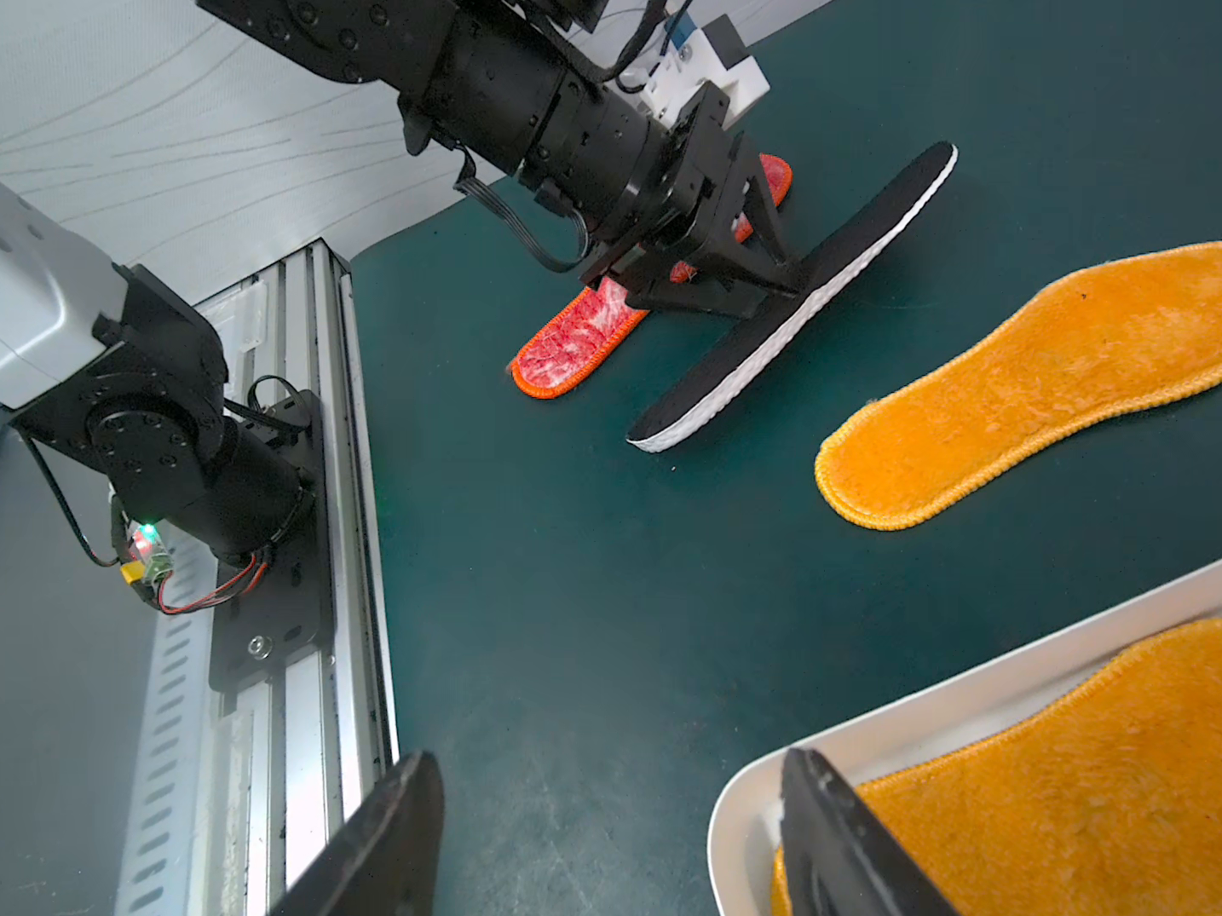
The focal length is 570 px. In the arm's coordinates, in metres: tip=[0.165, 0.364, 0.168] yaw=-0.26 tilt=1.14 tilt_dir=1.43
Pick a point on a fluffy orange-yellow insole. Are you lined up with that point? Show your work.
Fluffy orange-yellow insole: pixel (1137, 331)
Going straight down, the gripper lands at: (711, 885)
Gap right in the image ≈ 0.232 m
Gap up in the image ≈ 0.205 m
Image right, in the arm's axes = (cos(yaw), sin(yaw)) = (cos(-0.26), sin(-0.26)) = (0.966, -0.257)
Image up, in the arm's axes = (-sin(yaw), cos(yaw)) = (0.257, 0.966)
Move = gap right × image right + gap up × image up = 0.232 × (0.966, -0.257) + 0.205 × (0.257, 0.966) = (0.277, 0.138) m
New position = tip + move = (0.165, 0.364) + (0.277, 0.138) = (0.442, 0.502) m
Length of the move = √(0.277² + 0.138²) = 0.309 m
Lined up (within 0.02 m)? 0.309 ≥ 0.02, so no
